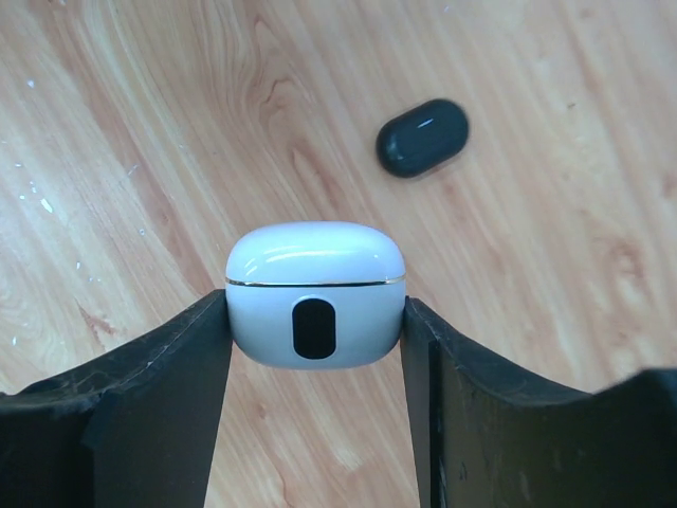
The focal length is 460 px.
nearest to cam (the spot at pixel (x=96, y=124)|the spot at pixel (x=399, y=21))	The spot at pixel (x=96, y=124).
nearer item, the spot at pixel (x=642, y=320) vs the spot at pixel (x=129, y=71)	The spot at pixel (x=129, y=71).
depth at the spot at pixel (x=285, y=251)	126 mm.
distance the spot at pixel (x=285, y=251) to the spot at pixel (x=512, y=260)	245 mm.
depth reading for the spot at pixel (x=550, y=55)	334 mm.
